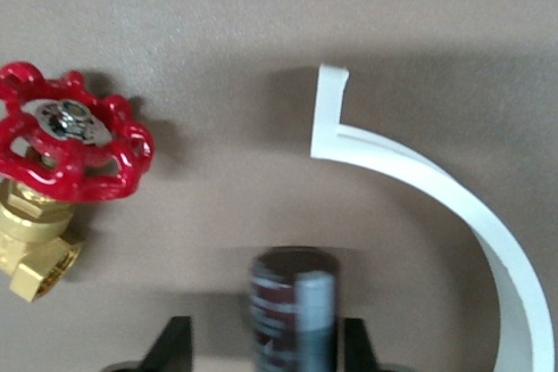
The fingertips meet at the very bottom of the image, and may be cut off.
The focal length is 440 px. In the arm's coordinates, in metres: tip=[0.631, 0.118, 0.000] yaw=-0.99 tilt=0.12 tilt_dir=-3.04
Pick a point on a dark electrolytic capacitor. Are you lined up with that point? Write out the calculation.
Dark electrolytic capacitor: pixel (292, 325)
Where the gripper would land: (265, 354)
Error right in the picture: about 0.011 m
Error up in the picture: about 0.024 m
Picture right, in the arm's axes = (cos(yaw), sin(yaw)) = (cos(-0.99), sin(-0.99)) = (0.549, -0.836)
Picture up, in the arm's axes = (-sin(yaw), cos(yaw)) = (0.836, 0.549)
Move = error right * picture right + error up * picture up = 0.011 * (0.549, -0.836) + 0.024 * (0.836, 0.549) = (0.026, 0.004) m
New position = tip + move = (0.631, 0.118) + (0.026, 0.004) = (0.657, 0.122) m
Distance to move = sqrt(0.026^2 + 0.004^2) = 0.026 m
Lined up (within 0.02 m)? 0.026 >= 0.02, so no
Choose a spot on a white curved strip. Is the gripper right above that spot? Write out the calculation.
White curved strip: pixel (472, 217)
Where the gripper would land: (265, 354)
Error right in the picture: about 0.065 m
Error up in the picture: about 0.058 m
Picture right, in the arm's axes = (cos(yaw), sin(yaw)) = (cos(-0.99), sin(-0.99)) = (0.549, -0.836)
Picture up, in the arm's axes = (-sin(yaw), cos(yaw)) = (0.836, 0.549)
Move = error right * picture right + error up * picture up = 0.065 * (0.549, -0.836) + 0.058 * (0.836, 0.549) = (0.084, -0.022) m
New position = tip + move = (0.631, 0.118) + (0.084, -0.022) = (0.715, 0.096) m
Distance to move = sqrt(0.084^2 + (-0.022)^2) = 0.087 m
Lined up (within 0.02 m)? 0.087 >= 0.02, so no
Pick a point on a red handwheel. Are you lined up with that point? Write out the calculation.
Red handwheel: pixel (41, 172)
Where the gripper would land: (265, 354)
Error right in the picture: about -0.049 m
Error up in the picture: about 0.076 m
Picture right, in the arm's axes = (cos(yaw), sin(yaw)) = (cos(-0.99), sin(-0.99)) = (0.549, -0.836)
Picture up, in the arm's axes = (-sin(yaw), cos(yaw)) = (0.836, 0.549)
Move = error right * picture right + error up * picture up = -0.049 * (0.549, -0.836) + 0.076 * (0.836, 0.549) = (0.037, 0.083) m
New position = tip + move = (0.631, 0.118) + (0.037, 0.083) = (0.668, 0.201) m
Distance to move = sqrt(0.037^2 + 0.083^2) = 0.091 m
Lined up (within 0.02 m)? 0.091 >= 0.02, so no
